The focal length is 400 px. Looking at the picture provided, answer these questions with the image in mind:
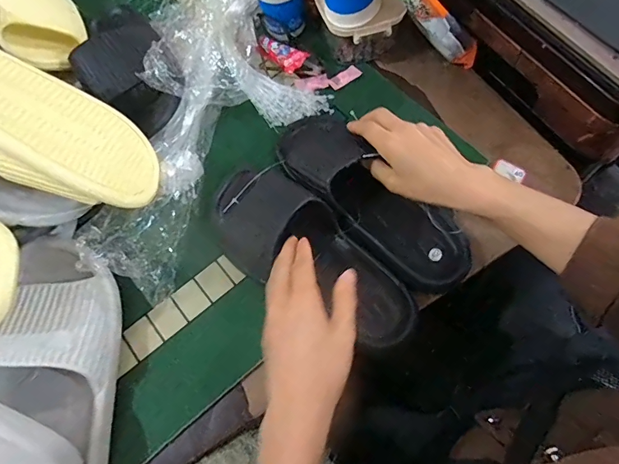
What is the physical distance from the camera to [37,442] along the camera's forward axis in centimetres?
34.1

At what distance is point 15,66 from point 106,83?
0.118m

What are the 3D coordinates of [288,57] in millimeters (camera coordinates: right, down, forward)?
(-26, -228, 522)

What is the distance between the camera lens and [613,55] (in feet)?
1.276

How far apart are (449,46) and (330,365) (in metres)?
0.433

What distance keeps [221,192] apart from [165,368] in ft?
0.650

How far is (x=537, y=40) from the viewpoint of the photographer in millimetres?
449

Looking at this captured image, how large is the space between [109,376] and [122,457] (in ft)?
0.253

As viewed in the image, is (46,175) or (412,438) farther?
(412,438)

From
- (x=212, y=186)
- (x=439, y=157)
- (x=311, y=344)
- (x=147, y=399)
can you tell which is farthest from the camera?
(x=212, y=186)

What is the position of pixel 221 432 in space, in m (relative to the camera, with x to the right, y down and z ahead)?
(-0.085, 0.197, 0.397)

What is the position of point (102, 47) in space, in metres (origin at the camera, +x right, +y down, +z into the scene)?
(-0.259, -0.233, 0.523)

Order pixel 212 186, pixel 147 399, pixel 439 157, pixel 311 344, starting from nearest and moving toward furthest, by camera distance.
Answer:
pixel 311 344 < pixel 439 157 < pixel 147 399 < pixel 212 186

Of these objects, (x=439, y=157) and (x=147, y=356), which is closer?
(x=439, y=157)

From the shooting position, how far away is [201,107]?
0.516 meters

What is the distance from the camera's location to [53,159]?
38.5 centimetres

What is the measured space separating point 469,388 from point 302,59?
1.562 feet

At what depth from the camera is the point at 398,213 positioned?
1.406 feet

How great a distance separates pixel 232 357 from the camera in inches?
16.20

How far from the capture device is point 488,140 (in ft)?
1.593

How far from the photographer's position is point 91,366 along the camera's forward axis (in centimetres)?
38.7

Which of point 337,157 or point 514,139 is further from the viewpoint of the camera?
point 514,139

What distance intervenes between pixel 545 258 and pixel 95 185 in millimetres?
436
